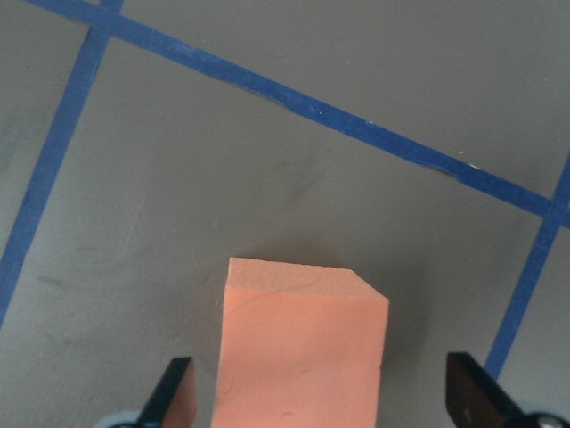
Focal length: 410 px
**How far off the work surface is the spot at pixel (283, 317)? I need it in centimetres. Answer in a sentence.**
Its height is 5.8 centimetres.

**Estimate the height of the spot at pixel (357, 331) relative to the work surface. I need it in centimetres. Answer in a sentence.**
Its height is 5.8 centimetres.

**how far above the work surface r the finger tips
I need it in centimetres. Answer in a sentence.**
The tips are 4.1 centimetres up.

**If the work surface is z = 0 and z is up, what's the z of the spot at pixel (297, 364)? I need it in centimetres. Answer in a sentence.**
It's 5.8 centimetres up.

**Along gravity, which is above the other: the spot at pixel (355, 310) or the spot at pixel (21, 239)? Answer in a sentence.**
The spot at pixel (355, 310) is higher.

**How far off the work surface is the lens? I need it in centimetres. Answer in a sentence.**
The camera is at 19.5 centimetres.

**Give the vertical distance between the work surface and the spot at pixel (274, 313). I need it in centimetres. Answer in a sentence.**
Its height is 5.8 centimetres.

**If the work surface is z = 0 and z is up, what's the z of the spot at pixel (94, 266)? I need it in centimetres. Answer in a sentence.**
It's 0.0 centimetres up.

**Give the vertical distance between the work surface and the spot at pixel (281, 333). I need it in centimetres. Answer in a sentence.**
It's 5.8 centimetres up.

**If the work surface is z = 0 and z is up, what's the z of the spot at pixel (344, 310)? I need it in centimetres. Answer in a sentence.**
It's 5.8 centimetres up.

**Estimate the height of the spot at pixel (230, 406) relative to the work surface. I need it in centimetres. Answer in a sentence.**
It's 5.9 centimetres up.

